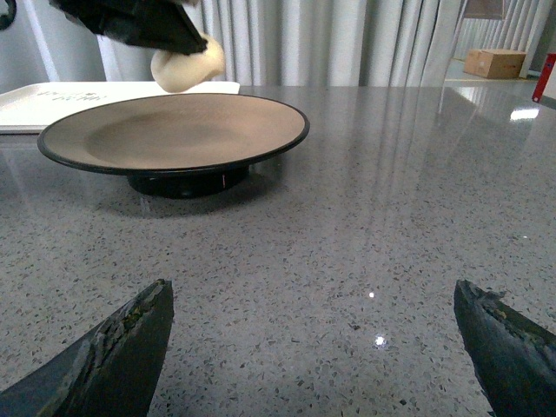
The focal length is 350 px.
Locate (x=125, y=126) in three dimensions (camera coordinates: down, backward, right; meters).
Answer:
(-0.088, -0.349, -0.155)

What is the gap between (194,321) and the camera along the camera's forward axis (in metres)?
0.174

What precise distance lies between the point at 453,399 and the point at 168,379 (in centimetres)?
11.8

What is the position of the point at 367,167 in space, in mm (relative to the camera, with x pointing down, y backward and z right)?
(-46, -350, 91)

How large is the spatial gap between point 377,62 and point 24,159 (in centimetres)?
62.7

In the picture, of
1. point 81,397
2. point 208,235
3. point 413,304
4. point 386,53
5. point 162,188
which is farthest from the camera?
point 386,53

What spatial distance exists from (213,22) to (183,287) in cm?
61.3

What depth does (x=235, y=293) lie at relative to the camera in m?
0.191

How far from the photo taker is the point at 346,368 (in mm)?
150

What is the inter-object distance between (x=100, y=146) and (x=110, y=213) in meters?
0.078

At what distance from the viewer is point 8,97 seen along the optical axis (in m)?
0.573

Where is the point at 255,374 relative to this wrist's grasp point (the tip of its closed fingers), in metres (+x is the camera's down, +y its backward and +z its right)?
(0.047, -0.047, -0.017)

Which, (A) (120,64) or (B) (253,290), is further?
(A) (120,64)

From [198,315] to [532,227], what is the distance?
24.1 cm

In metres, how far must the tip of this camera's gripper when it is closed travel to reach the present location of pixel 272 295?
0.093

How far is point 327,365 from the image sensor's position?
0.152 meters

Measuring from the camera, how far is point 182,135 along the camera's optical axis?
36.9 centimetres

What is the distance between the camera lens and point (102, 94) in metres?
0.619

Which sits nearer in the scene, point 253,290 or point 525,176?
point 253,290

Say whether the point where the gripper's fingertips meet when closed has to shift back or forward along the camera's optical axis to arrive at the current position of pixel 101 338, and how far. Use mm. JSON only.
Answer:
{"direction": "back", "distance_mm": 29}

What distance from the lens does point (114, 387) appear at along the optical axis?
0.070 meters

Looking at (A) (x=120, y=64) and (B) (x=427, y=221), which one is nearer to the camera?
(B) (x=427, y=221)

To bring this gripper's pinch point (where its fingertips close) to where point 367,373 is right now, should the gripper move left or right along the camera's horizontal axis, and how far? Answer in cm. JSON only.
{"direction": "right", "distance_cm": 3.0}

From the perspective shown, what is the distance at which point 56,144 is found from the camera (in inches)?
10.55

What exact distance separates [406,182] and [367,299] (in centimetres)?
16.5

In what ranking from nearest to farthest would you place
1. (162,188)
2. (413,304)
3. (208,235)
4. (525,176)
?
(413,304) < (208,235) < (162,188) < (525,176)

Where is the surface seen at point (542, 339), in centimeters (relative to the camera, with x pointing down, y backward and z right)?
(2.7, -7.4, 5.7)
